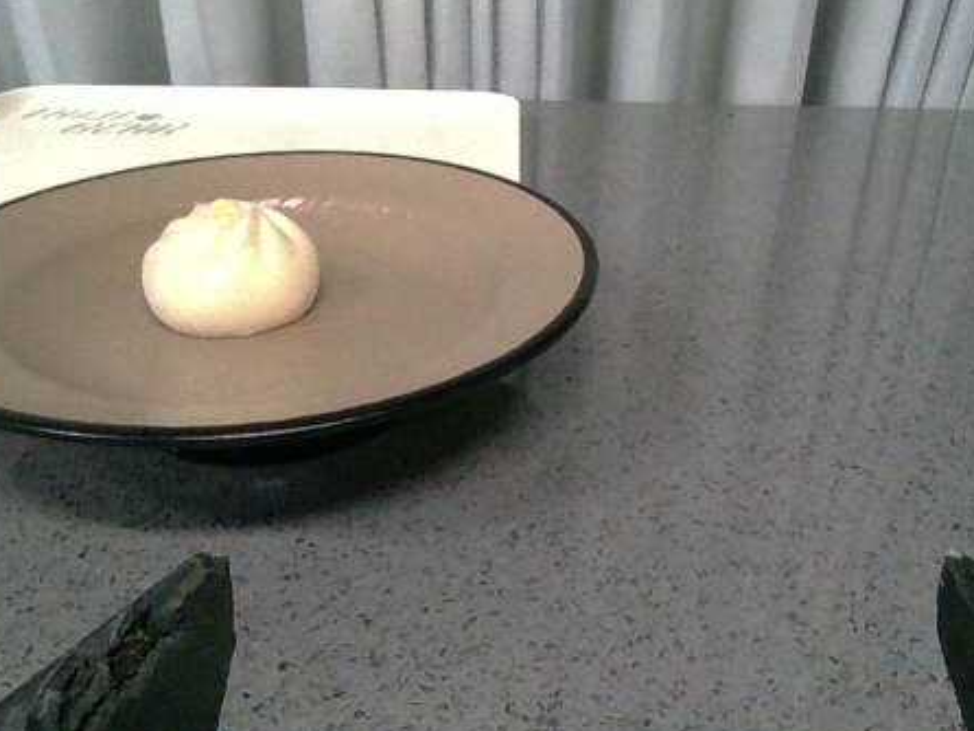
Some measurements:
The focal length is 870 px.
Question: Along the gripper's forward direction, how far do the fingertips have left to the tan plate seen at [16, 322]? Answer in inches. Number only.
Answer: 6.7

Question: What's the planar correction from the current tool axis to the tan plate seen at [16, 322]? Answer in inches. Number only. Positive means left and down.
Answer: +6.3, +2.0

